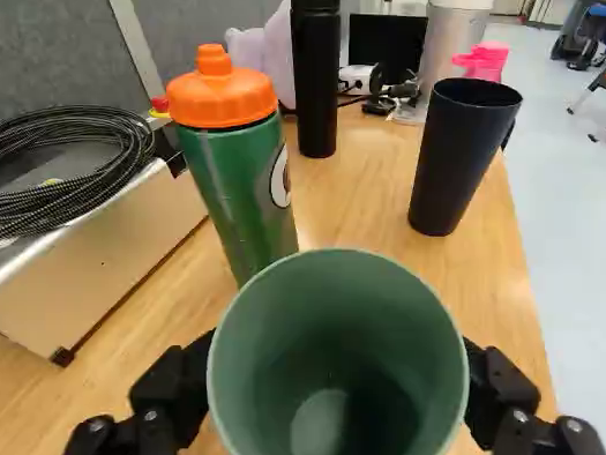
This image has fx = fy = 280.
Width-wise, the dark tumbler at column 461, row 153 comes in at 7.5 centimeters.
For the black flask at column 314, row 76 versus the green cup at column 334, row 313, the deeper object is the black flask.
